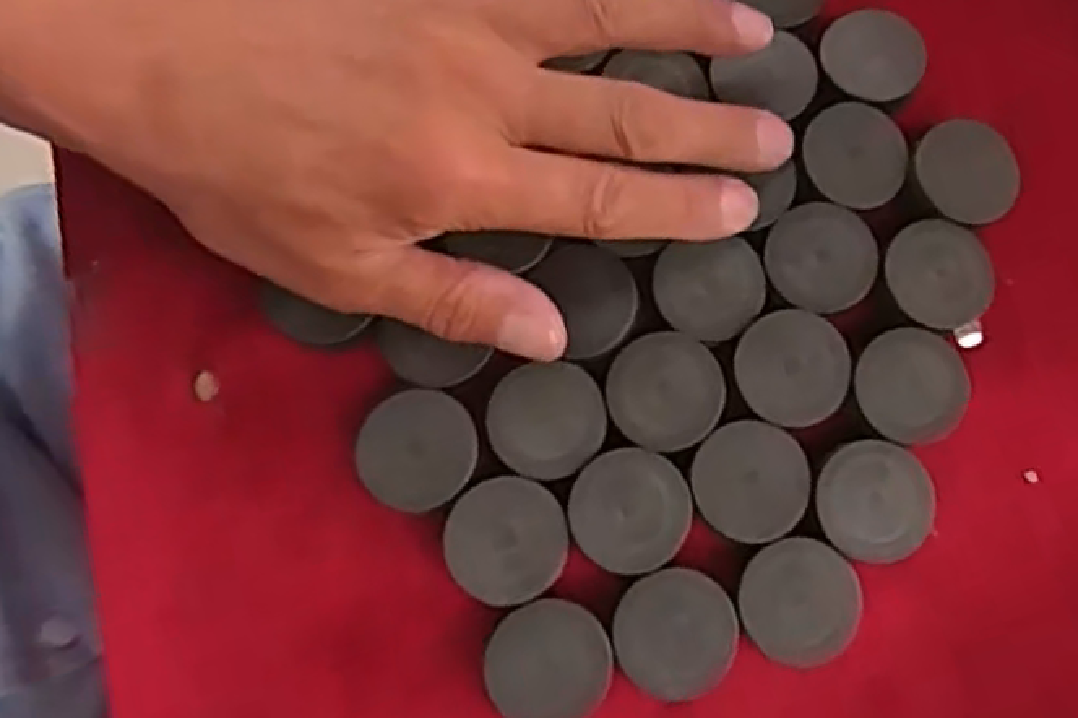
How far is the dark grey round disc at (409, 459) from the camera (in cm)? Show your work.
Opposite edges: (418, 388), (418, 515)
True size ≈ 3.5 cm
Apparent size = 515 - 388 = 127 px
Focal length ≈ 1050 px
Distance = focal length · true size / apparent size = 1050 · 3.5 / 127 = 28.9 cm
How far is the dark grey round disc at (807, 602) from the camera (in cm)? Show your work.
Opposite edges: (799, 537), (799, 668)
True size ≈ 3.6 cm
Apparent size = 668 - 537 = 131 px
Distance = focal length · true size / apparent size = 1050 · 3.6 / 131 = 28.9 cm
